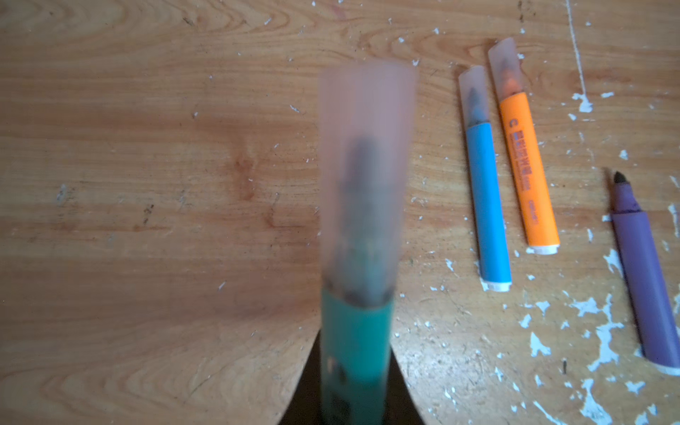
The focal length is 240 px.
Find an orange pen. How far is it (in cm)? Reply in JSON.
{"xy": [513, 102], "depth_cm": 15.6}
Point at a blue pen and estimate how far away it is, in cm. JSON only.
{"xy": [494, 259], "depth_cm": 14.7}
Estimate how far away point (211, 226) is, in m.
0.145
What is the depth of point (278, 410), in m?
0.140
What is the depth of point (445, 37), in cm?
16.9
